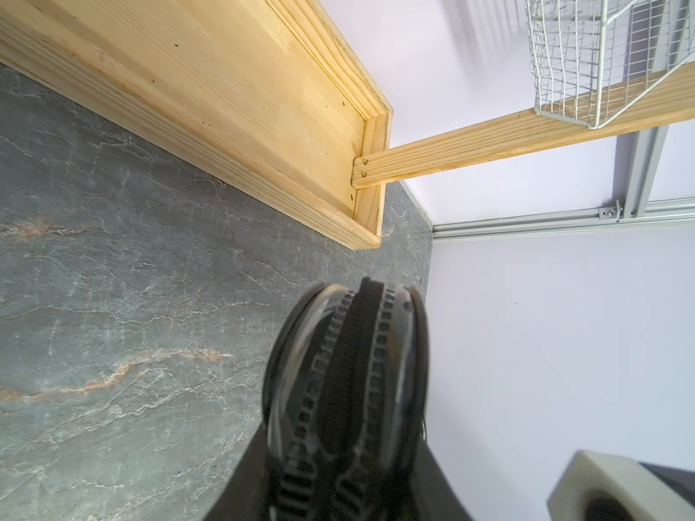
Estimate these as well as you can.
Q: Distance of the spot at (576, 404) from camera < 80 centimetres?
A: Yep
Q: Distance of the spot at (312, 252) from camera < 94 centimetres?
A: Yep
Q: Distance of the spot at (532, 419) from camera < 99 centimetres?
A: Yep
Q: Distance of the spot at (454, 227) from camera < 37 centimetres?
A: Nope
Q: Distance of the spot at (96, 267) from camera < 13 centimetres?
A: Nope
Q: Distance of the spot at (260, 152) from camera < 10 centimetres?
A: Nope
